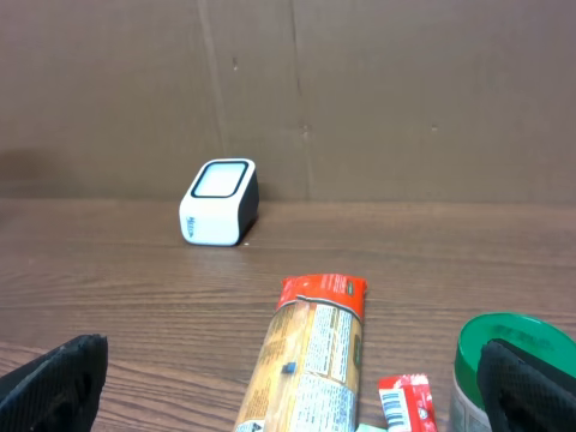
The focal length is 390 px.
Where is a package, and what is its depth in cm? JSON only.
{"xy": [301, 394], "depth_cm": 26.5}
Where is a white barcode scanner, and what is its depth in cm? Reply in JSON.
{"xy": [219, 204], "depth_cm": 52.5}
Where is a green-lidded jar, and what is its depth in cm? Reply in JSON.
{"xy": [520, 329], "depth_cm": 23.3}
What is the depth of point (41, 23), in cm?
66.3
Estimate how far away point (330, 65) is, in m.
0.555
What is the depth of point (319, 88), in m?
0.574
